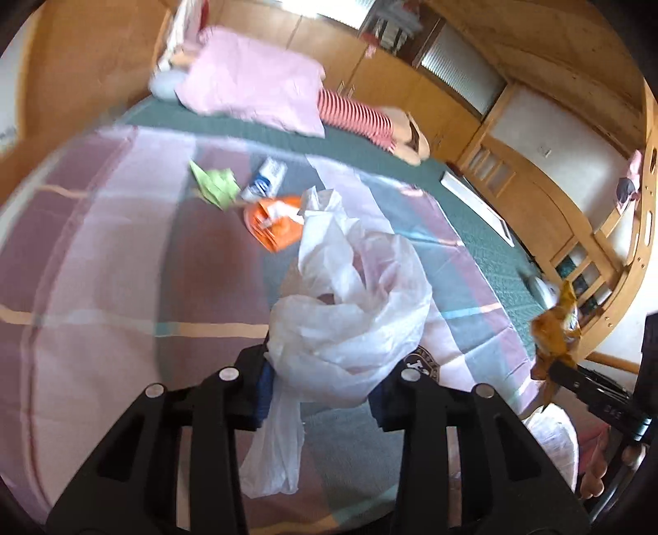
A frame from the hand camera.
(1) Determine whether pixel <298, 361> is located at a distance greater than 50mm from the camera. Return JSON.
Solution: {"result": true}
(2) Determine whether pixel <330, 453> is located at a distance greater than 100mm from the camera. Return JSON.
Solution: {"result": true}
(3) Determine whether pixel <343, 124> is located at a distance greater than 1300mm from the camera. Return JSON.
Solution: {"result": false}
